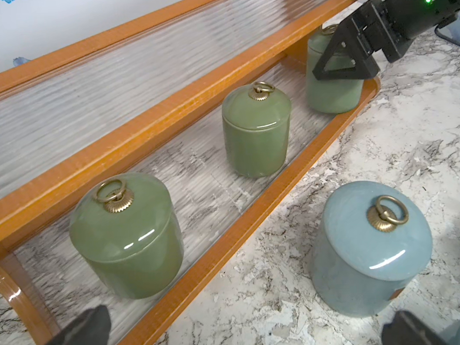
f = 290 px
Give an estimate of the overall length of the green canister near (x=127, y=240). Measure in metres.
0.097 m.
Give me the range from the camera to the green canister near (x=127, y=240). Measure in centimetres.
20.3 cm.
